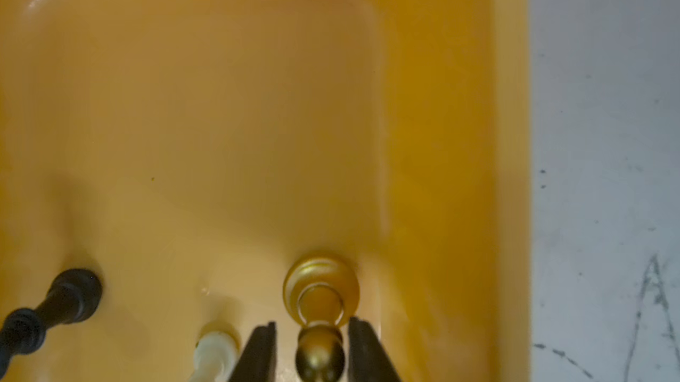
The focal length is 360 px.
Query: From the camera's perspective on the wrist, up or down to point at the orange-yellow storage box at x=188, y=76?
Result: Up.
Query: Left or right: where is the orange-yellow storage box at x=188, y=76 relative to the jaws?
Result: Left.
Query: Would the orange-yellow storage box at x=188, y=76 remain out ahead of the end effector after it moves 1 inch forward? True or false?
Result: True.
